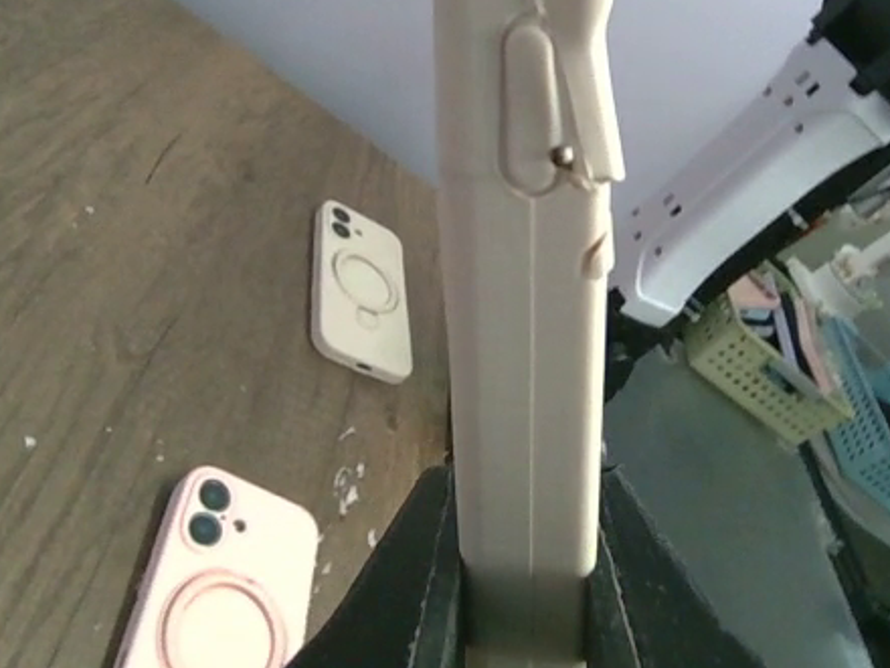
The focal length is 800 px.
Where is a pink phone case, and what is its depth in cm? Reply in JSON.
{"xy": [217, 624], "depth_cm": 33.5}
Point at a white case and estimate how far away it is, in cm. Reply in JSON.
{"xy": [357, 300], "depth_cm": 55.6}
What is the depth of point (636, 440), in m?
0.718
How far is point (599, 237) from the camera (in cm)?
5.9
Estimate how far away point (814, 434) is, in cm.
96.0
